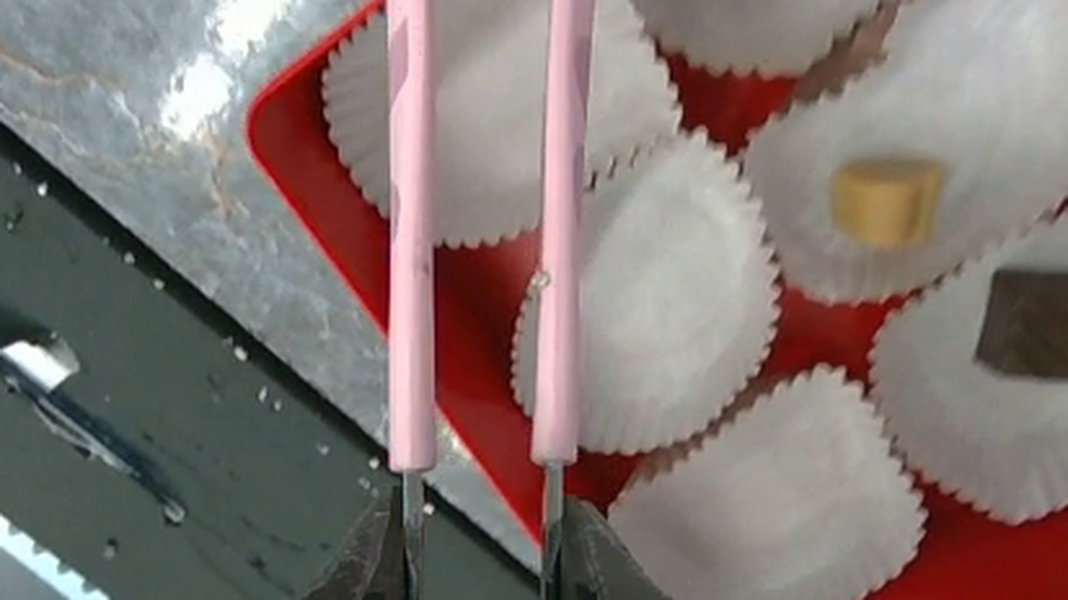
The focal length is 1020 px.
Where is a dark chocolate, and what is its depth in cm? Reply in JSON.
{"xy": [1048, 314], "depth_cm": 25.0}
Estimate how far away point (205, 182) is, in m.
0.293
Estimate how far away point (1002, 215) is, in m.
0.239
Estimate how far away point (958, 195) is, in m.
0.249
